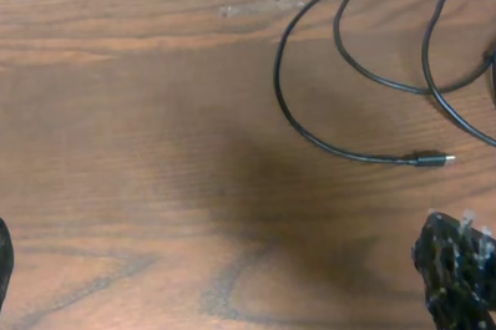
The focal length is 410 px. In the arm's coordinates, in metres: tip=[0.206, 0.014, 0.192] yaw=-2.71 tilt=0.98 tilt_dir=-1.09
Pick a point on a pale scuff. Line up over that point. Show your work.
Pale scuff: at (259, 8)
Where the gripper would land: (228, 322)
Gap right in the picture ≈ 0.036 m
Gap up in the picture ≈ 0.273 m
Picture right, in the arm's axes = (cos(yaw), sin(yaw)) = (cos(-2.71), sin(-2.71)) = (-0.908, -0.418)
Picture up, in the arm's axes = (-sin(yaw), cos(yaw)) = (0.418, -0.908)
Move = gap right × picture right + gap up × picture up = 0.036 × (-0.908, -0.418) + 0.273 × (0.418, -0.908) = (0.081, -0.263) m
Target = tip + move = (0.206, 0.014) + (0.081, -0.263) = (0.287, -0.249) m
Length of the move = √(0.081² + (-0.263)²) = 0.275 m
Lined up before moving (within 0.02 m)? 0.275 ≥ 0.02, so no
